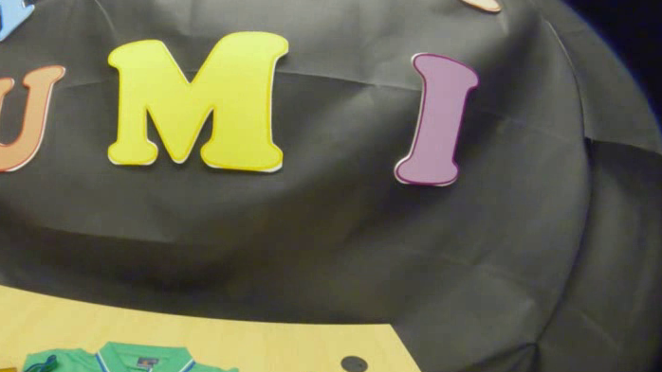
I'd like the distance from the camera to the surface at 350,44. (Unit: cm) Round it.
55 centimetres
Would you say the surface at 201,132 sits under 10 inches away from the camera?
no
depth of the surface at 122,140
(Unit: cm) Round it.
48 centimetres
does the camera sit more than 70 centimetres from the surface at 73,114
no
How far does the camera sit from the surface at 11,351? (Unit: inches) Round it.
9 inches
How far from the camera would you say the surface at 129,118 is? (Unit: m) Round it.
0.48 metres
